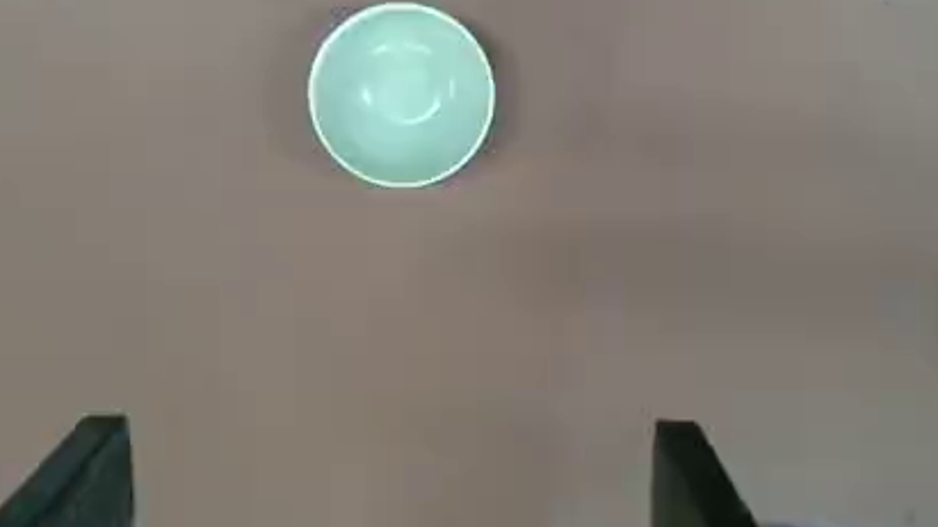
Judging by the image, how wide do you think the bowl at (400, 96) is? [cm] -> 12.7 centimeters
